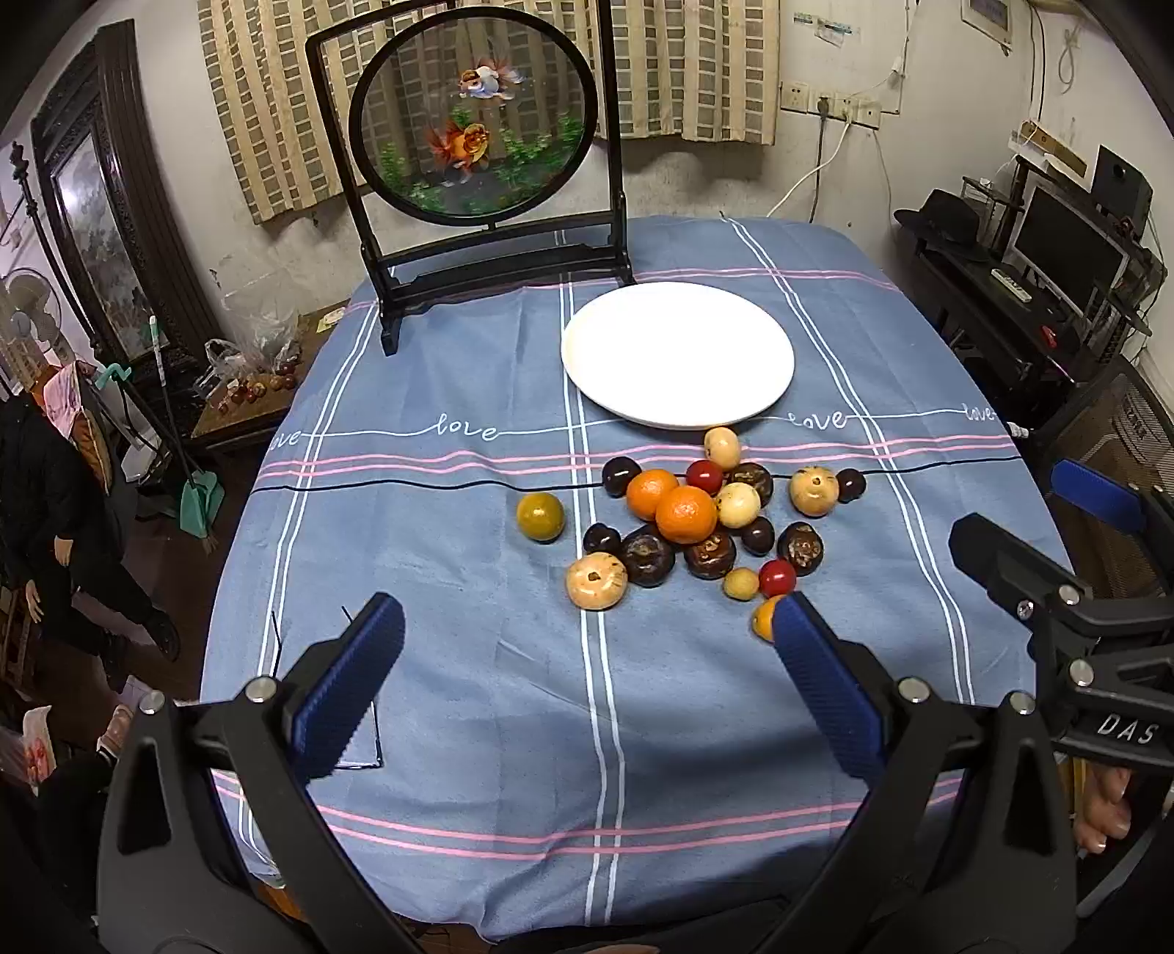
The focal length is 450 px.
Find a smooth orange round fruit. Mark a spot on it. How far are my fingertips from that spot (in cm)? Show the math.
Where the fingertips would meet: at (585, 582), depth ≈ 13.1 cm
Smooth orange round fruit: at (687, 511), depth ≈ 32.4 cm
Forward = object depth − fingertip depth = 32.4 − 13.1 = 19.3 cm
Right of the fingertips ≈ 7.4 cm
Down from the fingertips ≈ -0.1 cm
Total distance = √(forward² + right² + down²) = √(19.3² + 7.4² + (-0.1)²) = 20.7 cm
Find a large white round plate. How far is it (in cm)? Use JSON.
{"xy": [682, 356], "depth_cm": 49.7}
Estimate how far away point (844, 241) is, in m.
0.671
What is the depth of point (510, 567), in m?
0.361
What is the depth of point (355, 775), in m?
0.251
